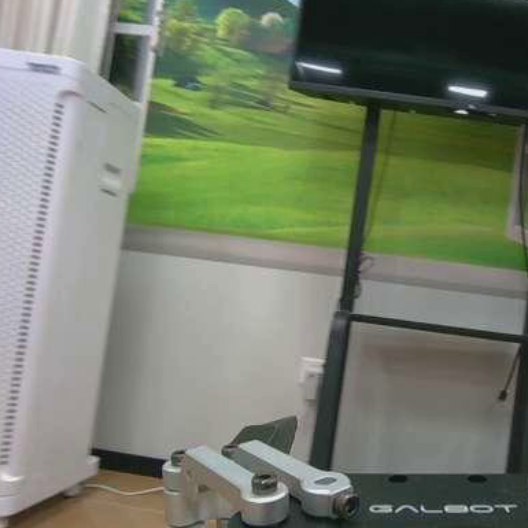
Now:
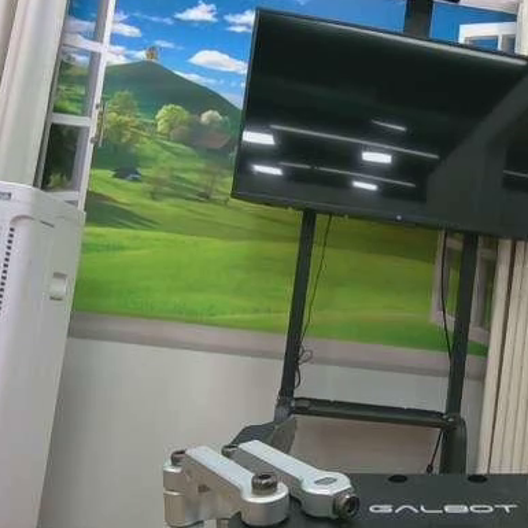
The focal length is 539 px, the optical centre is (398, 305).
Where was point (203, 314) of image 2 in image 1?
[262, 228]
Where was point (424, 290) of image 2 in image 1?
[500, 201]
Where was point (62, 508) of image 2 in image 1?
[121, 422]
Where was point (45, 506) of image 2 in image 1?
[103, 418]
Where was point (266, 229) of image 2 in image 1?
[328, 137]
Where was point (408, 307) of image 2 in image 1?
[481, 221]
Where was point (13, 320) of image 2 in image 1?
[60, 202]
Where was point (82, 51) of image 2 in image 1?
out of view
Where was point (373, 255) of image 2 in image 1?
[443, 164]
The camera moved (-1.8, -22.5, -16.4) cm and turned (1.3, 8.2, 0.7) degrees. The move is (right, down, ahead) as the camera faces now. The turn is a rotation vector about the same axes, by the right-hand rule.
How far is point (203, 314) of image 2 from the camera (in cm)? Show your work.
Same point in image 1: (262, 228)
Lens distortion: small
With the camera's turn undone = (262, 228) rotated by (-1.3, -8.2, -0.7) degrees = (176, 239)
Disparity in y = 239 - 314 = -75 px
Pixels from centre = 239 - 305 = -66 px
Depth = (focal length * move down - pixels from centre * move ahead) / disparity = (539 * (-22.5) - (-66) * (-16.4)) / (-75) = (-12127.5 - 1082.4) / (-75) = -13209.9 / (-75) = 176.1 cm
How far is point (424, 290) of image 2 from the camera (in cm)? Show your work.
Same point in image 1: (500, 201)
Lens distortion: small
With the camera's turn undone = (500, 201) rotated by (-1.3, -8.2, -0.7) degrees = (420, 214)
Disparity in y = 214 - 290 = -76 px
Pixels from centre = 214 - 305 = -91 px
Depth = (focal length * move down - pixels from centre * move ahead) / disparity = (539 * (-22.5) - (-91) * (-16.4)) / (-76) = (-12127.5 - 1492.4) / (-76) = -13619.9 / (-76) = 179.2 cm
